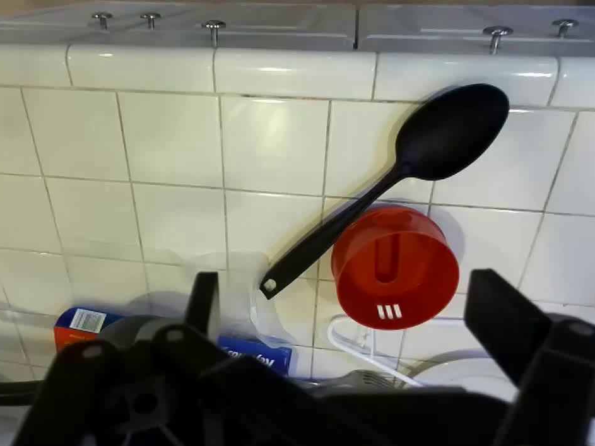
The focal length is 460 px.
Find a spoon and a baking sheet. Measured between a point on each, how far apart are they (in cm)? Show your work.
Spoon: at (420, 151), depth ~ 43.9 cm
Baking sheet: at (240, 309), depth ~ 60.6 cm
Gap in the image plane ~ 25.1 cm
Depth gap = 60.6 - 43.9 = 16.7 cm
Distance = sqrt(gap in the image plane**2 + depth gap**2) = sqrt(25.1**2 + 16.7**2) = 30.1 cm
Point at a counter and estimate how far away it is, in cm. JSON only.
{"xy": [180, 139], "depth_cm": 50.1}
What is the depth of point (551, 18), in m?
0.449
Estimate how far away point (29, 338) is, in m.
0.714
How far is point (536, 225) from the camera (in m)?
0.473
